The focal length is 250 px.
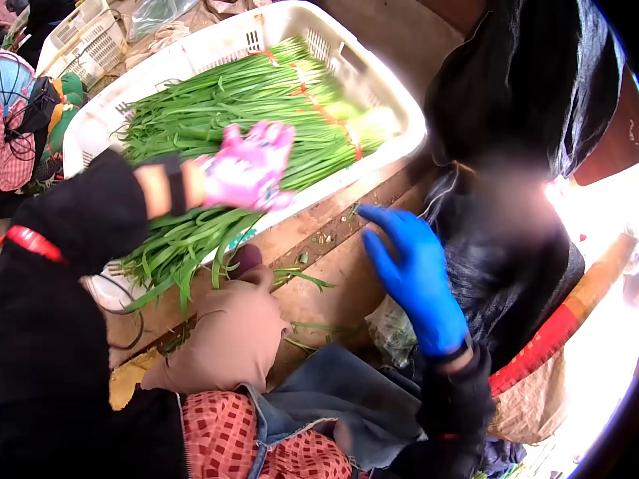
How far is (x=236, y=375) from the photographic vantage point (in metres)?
0.25

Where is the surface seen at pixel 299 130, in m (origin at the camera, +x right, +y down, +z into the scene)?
(-0.027, -0.163, 0.341)

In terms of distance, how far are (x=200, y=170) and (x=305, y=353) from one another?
2.000ft

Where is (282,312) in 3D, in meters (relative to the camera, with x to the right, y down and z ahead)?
(-0.100, 0.207, 0.668)

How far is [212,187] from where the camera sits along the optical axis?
0.663 feet

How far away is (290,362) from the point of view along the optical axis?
653 mm

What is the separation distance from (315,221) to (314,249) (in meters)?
0.08

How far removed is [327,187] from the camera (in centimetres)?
33.6

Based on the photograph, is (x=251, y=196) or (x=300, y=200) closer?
(x=251, y=196)

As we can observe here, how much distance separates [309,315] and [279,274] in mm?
145

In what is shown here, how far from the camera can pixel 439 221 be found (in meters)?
0.57

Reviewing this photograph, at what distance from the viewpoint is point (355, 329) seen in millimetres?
685

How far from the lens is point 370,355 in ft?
2.18

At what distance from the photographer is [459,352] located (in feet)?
0.70

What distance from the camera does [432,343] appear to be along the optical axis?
0.22 meters

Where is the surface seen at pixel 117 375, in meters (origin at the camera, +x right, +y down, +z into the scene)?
(-0.717, 0.526, 0.563)

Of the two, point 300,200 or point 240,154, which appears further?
point 300,200

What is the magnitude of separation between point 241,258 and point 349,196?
0.35 meters

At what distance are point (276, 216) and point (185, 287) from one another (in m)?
0.15

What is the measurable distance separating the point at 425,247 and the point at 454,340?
0.11m
